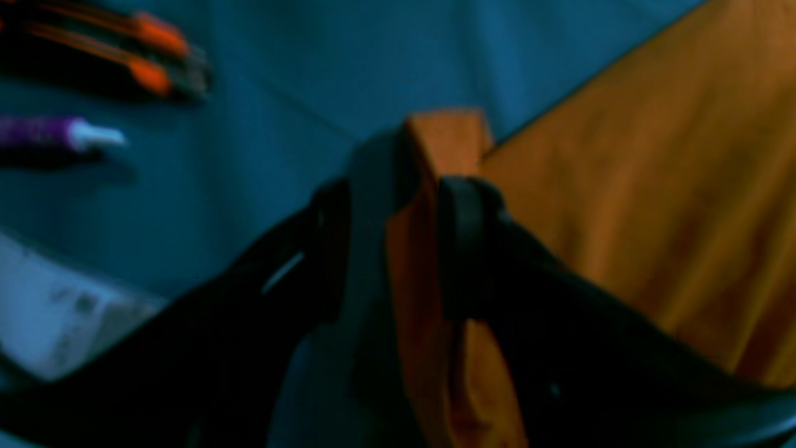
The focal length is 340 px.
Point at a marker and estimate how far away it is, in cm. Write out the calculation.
Location: (67, 134)
Edges: (63, 117), (63, 152)
Span in the image = 152 - 117 = 35 px
Actual span ~ 1.5 cm
Depth = focal length * actual span / span in the image = 340 * 1.5 / 35 = 14.6 cm
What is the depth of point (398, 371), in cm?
16.6
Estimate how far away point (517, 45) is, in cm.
18.1
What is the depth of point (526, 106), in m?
0.18
